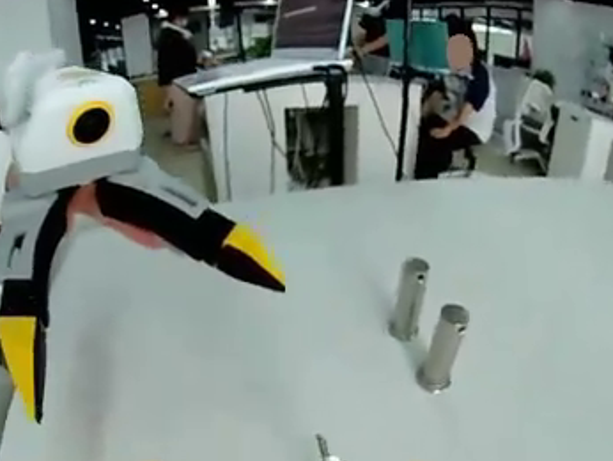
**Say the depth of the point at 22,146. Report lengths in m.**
Depth: 0.156 metres.

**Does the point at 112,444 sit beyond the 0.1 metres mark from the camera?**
yes

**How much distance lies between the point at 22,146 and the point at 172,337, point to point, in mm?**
Roughly 195 millimetres.

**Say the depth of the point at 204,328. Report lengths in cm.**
It's roughly 29.6 centimetres from the lens.

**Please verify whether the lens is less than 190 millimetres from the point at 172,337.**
no

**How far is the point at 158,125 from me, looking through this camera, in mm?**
Somewhere near 4521 millimetres.

